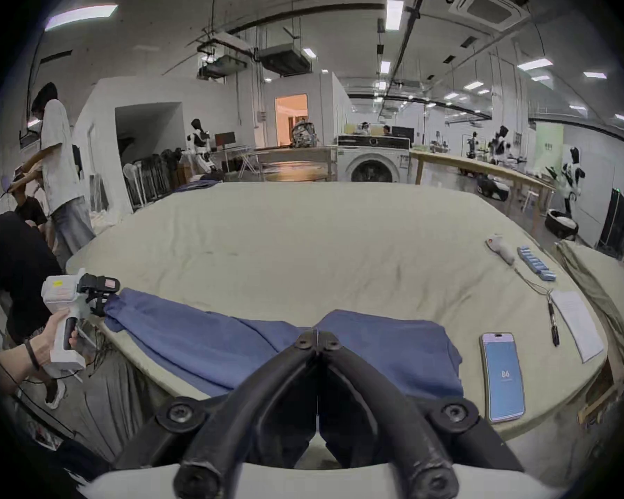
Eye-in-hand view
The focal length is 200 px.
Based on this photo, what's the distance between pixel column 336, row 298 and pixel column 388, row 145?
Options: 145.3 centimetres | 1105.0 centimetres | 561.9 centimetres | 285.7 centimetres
145.3 centimetres
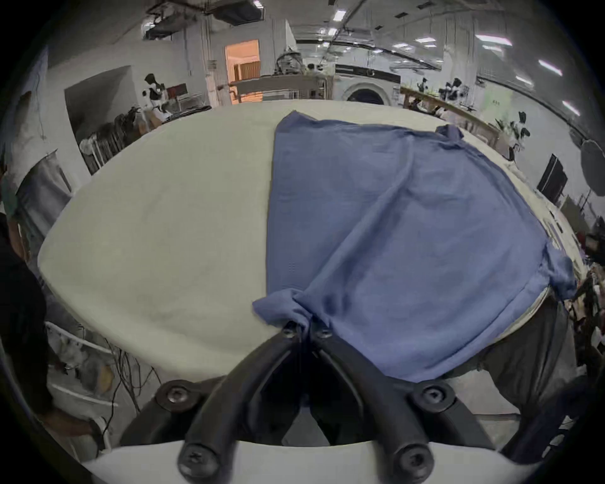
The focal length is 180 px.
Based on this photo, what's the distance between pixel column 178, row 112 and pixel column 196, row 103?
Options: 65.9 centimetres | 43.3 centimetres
65.9 centimetres
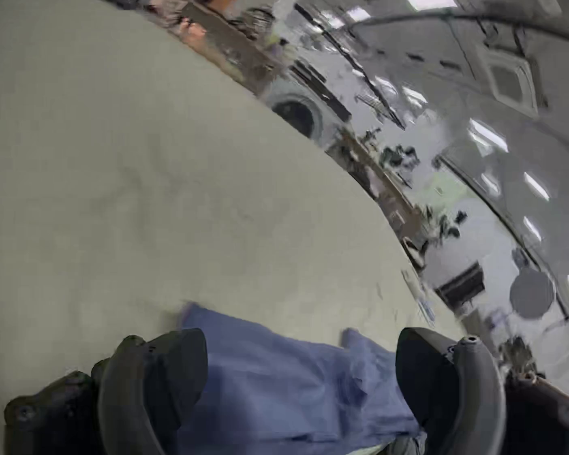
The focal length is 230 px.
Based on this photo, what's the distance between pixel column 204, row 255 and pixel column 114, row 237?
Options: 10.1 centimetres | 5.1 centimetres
10.1 centimetres
